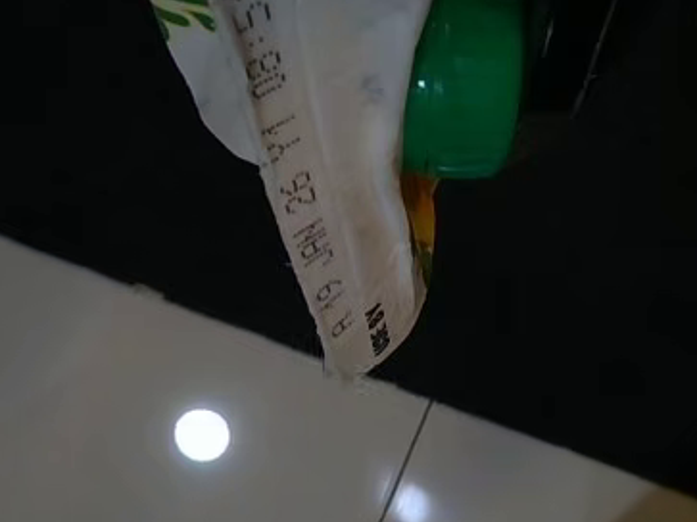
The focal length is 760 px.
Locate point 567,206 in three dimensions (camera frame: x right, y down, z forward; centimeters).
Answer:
(20.1, -5.0, 69.5)

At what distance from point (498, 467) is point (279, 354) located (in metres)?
0.238

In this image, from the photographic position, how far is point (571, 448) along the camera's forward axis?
0.733 meters

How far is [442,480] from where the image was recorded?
0.732m

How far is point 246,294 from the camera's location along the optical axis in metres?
0.691

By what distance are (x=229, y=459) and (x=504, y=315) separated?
29.4 cm

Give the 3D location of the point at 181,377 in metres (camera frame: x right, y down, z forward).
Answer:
(-0.154, 0.107, 0.702)

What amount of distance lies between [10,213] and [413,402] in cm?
40.3

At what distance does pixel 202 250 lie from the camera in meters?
0.681

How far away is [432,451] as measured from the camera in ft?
2.386

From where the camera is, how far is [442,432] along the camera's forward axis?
0.724m

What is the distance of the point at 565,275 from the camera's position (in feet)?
2.335

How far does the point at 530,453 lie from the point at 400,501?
0.440ft

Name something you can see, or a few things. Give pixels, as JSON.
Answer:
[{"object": "carton", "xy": [315, 144]}, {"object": "green cap", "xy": [465, 70]}]

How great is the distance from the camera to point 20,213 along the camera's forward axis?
670mm
